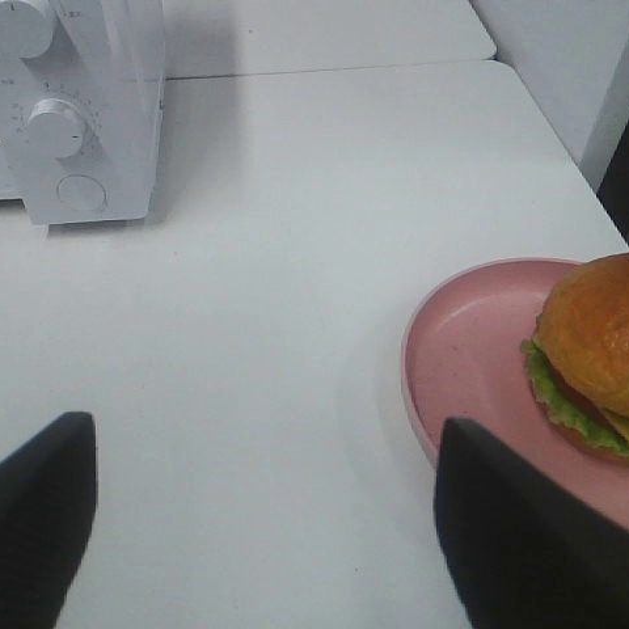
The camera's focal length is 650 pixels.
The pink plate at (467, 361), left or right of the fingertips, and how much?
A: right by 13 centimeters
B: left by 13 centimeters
A
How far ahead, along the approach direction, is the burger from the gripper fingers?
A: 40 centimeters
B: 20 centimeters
B
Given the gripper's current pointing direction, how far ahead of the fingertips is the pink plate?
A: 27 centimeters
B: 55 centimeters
A
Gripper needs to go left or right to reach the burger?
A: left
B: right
B
